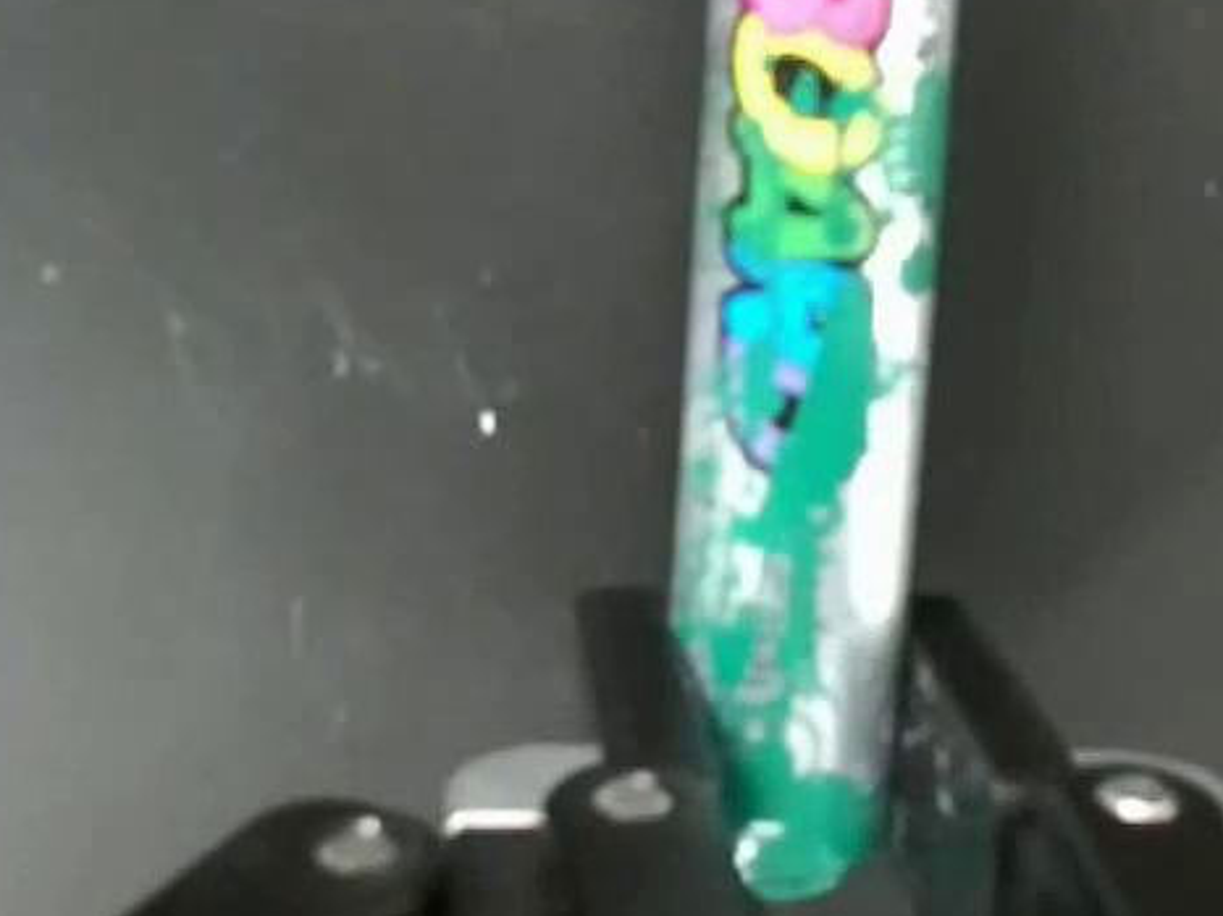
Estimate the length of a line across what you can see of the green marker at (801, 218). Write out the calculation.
True span ≈ 1.8 cm
Edges: (698, 211), (936, 228)
Apparent span = √((936 − 698)² + (228 − 211)²) = 239 px
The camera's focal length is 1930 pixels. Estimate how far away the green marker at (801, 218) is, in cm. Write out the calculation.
Depth = focal length × true span ÷ apparent span = 1930 × 1.8 ÷ 239 = 14.5 cm
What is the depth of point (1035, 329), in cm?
17.6
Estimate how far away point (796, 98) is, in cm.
14.4
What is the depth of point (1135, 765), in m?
0.132
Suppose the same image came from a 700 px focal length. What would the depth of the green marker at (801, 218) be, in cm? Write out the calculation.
Depth = focal length × true span ÷ apparent span = 700 × 1.8 ÷ 239 = 5.3 cm
